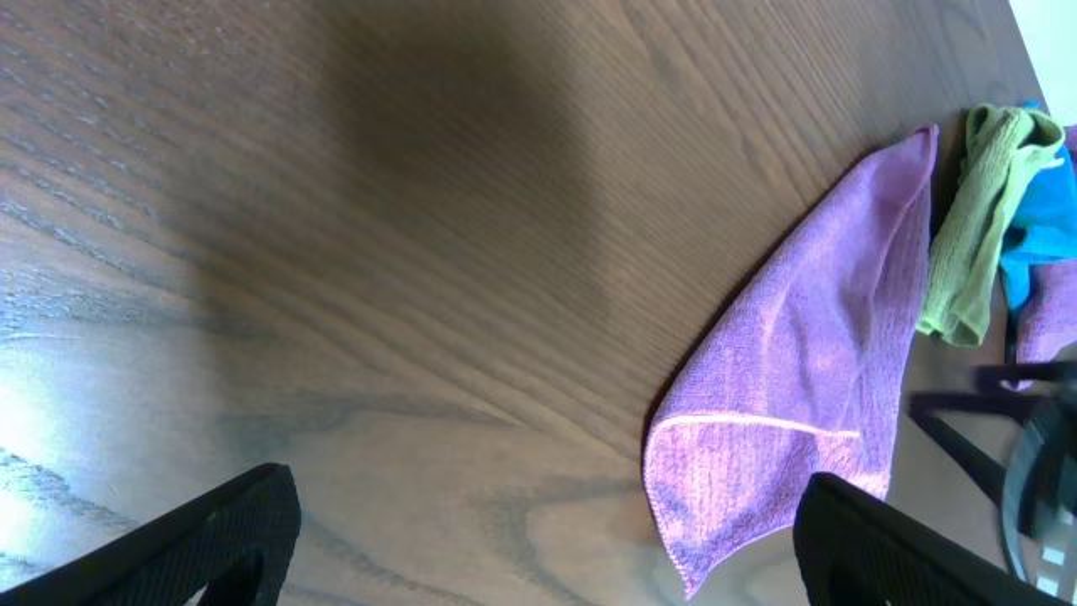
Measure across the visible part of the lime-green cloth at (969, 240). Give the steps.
Physical size ≈ 18.9 cm
Opposite edges: (933, 332), (1023, 109)
Size in pixels = √((1023 - 933)² + (332 - 109)²) = 240 px
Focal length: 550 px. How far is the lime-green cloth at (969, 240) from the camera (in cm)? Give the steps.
Distance from the camera = focal length × physical size / size in pixels = 550 × 18.9 / 240 = 43.3 cm
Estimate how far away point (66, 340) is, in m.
0.147
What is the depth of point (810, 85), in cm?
33.7
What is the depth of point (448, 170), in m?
0.207
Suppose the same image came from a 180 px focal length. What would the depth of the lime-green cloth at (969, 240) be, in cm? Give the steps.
Distance from the camera = focal length × physical size / size in pixels = 180 × 18.9 / 240 = 14.2 cm
